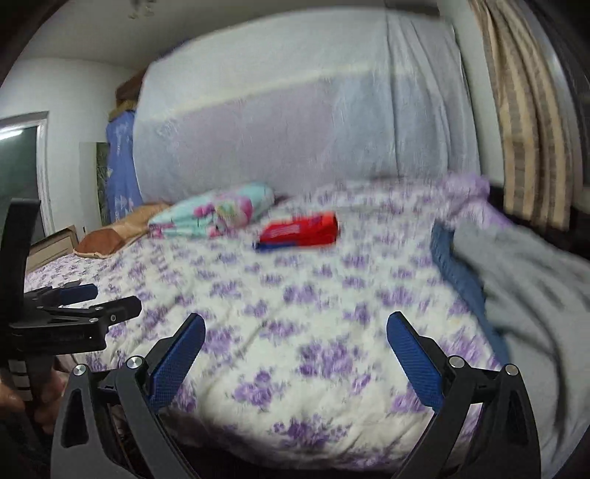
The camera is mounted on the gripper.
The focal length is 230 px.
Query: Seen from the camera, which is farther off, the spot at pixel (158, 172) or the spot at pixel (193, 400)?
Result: the spot at pixel (158, 172)
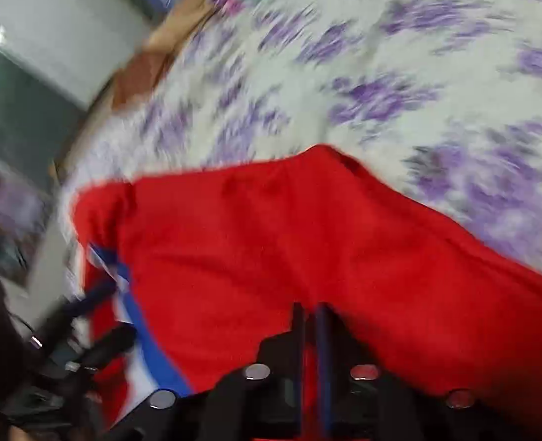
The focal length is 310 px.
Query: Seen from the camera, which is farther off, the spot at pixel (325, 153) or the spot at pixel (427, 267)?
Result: the spot at pixel (325, 153)
